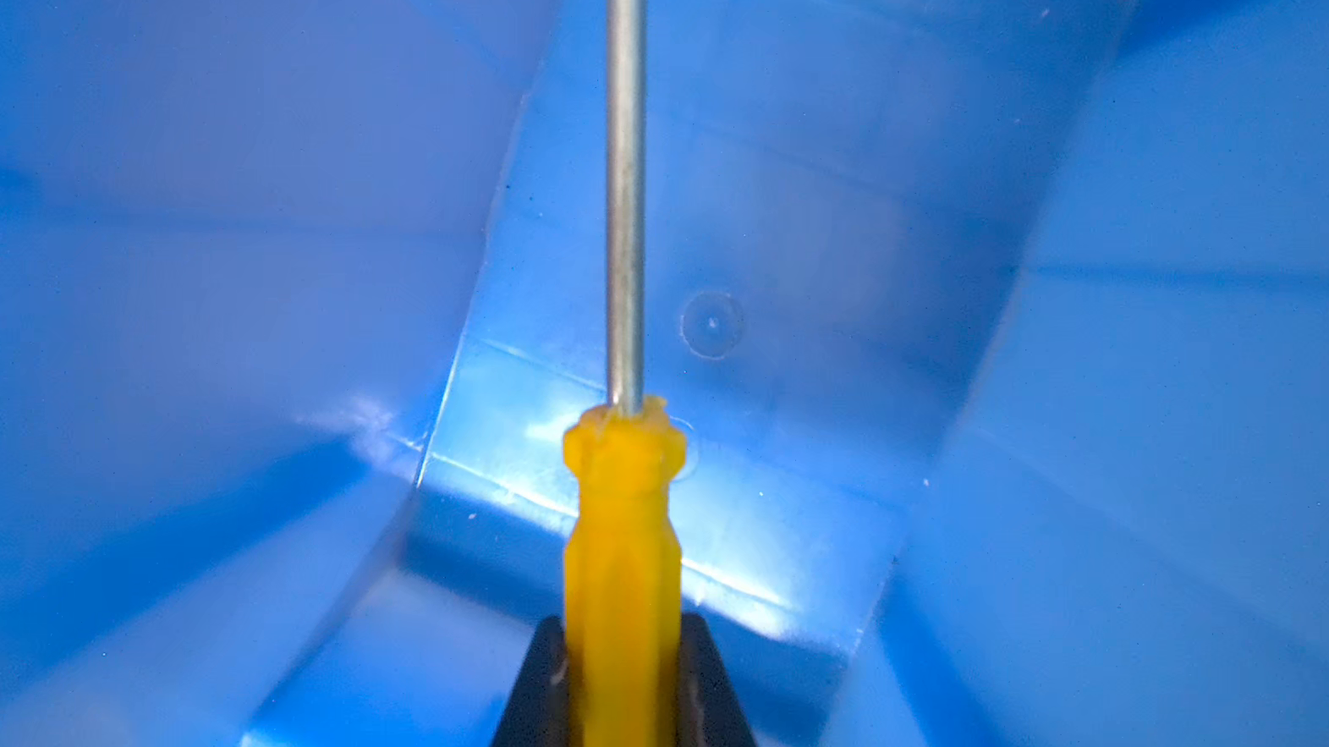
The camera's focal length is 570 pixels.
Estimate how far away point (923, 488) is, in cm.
14.1
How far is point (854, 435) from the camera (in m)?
0.14
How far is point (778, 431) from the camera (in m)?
0.14
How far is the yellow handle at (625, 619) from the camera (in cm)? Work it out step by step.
Actual size ~ 1.6 cm
Opposite edges: (565, 619), (679, 619)
Size in the image = 679 - 565 = 114 px
Depth = focal length * actual size / size in the image = 570 * 1.6 / 114 = 8.0 cm
